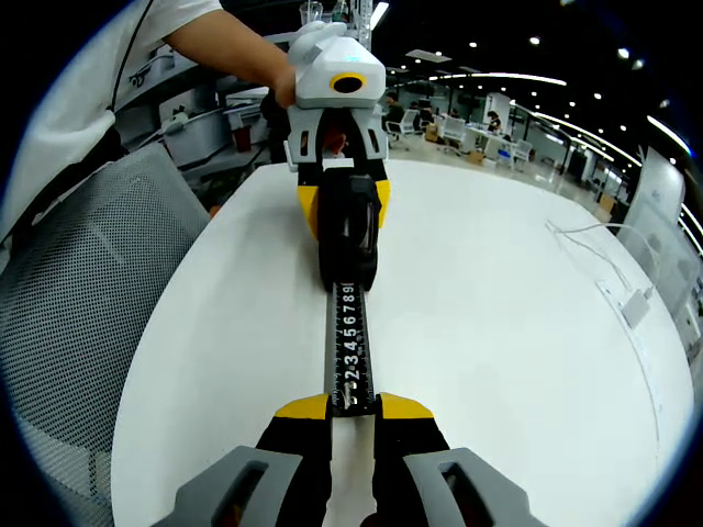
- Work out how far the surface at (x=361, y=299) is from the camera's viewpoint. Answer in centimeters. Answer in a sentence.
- That's 17.5 centimetres.
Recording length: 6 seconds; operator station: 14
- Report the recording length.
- 6 seconds
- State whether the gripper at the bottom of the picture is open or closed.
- Partly open, around an object
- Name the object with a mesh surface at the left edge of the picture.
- It is a grey mesh chair back.
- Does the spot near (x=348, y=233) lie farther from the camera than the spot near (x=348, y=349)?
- yes
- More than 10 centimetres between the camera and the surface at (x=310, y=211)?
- yes
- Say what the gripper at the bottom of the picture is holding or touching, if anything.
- It is gripping the end of a black measuring tape with white numbers.
